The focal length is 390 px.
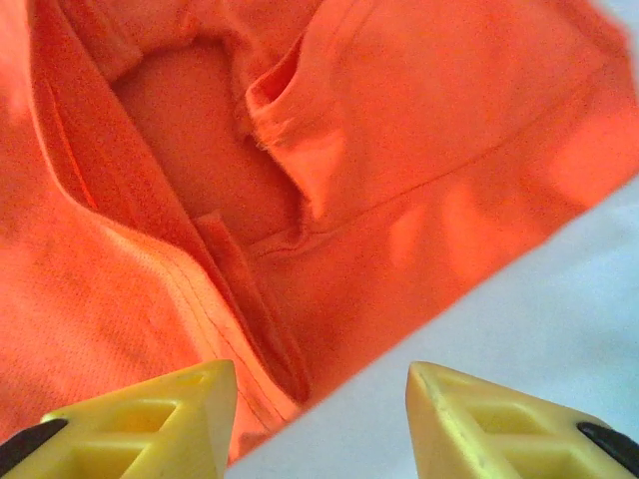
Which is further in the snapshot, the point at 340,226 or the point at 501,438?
the point at 340,226

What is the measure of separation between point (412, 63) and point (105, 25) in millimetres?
122

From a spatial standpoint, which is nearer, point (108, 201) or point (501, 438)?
point (501, 438)

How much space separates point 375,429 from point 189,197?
5.25 inches

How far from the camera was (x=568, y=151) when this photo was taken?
206mm

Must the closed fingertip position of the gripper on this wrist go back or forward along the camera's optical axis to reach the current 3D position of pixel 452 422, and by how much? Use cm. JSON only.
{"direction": "back", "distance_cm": 2.8}

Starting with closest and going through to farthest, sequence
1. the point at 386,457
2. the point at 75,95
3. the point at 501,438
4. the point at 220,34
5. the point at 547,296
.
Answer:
the point at 501,438 < the point at 75,95 < the point at 220,34 < the point at 386,457 < the point at 547,296

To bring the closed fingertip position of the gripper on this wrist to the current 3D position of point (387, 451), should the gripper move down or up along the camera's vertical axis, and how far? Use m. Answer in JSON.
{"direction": "down", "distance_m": 0.065}

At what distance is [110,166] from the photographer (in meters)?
0.14

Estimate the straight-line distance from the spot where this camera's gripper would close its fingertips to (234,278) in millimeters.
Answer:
68

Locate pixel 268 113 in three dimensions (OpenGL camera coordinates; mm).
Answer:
(-17, 42, -131)

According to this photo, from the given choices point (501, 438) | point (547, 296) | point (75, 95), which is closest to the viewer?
point (501, 438)

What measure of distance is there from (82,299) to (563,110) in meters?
0.24

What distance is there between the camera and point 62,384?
130 mm

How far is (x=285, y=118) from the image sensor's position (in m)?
0.13

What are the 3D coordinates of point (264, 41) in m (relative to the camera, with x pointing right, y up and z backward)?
(-0.021, 0.078, -0.153)

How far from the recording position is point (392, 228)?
0.17m

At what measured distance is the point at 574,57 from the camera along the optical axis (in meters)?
0.20

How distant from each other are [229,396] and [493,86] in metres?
0.18

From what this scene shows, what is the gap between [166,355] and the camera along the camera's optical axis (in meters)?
0.14

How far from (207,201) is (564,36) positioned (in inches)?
7.66

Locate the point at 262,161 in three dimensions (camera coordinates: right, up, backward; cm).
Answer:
(-2.4, 3.4, -16.9)

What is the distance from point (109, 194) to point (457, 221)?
0.488 feet

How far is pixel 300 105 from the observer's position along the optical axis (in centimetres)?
13.4

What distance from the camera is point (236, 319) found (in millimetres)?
130

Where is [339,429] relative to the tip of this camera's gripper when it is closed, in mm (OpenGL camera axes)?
(9, -52, -82)

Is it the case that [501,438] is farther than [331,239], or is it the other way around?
[331,239]
